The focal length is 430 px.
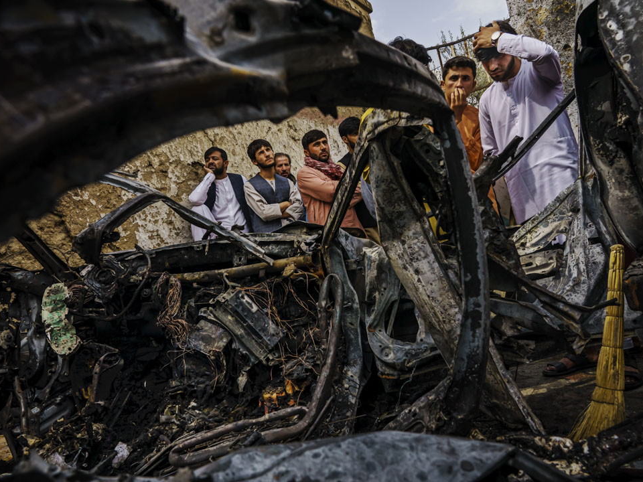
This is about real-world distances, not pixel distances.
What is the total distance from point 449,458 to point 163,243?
6.53 m

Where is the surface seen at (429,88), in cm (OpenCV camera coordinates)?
(35, -49, 140)

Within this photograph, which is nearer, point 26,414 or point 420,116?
point 420,116

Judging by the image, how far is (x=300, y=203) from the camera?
18.5ft

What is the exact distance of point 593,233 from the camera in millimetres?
3230

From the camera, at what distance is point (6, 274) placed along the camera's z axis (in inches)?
147

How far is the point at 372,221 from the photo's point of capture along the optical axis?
16.1 feet

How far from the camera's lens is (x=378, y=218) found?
2.22m

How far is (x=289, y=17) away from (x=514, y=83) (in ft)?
14.3

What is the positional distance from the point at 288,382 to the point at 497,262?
1718mm

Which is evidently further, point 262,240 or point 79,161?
point 262,240

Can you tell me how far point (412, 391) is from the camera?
9.90ft

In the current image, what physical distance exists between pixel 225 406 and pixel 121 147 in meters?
3.03

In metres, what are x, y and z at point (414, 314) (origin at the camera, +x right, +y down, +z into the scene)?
(0.73, 0.58, 3.40)

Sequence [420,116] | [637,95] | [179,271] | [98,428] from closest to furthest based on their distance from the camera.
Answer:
[420,116] → [637,95] → [98,428] → [179,271]

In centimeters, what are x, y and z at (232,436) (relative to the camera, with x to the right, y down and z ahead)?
(-53, 115, 252)

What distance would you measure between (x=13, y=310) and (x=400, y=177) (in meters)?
3.65

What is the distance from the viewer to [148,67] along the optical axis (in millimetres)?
628

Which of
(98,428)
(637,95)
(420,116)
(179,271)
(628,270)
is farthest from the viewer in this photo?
(179,271)

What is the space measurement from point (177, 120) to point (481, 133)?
4688 millimetres

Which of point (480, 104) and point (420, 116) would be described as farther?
point (480, 104)

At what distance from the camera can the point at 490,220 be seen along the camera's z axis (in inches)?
115

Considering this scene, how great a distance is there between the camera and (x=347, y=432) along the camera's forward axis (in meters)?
2.56
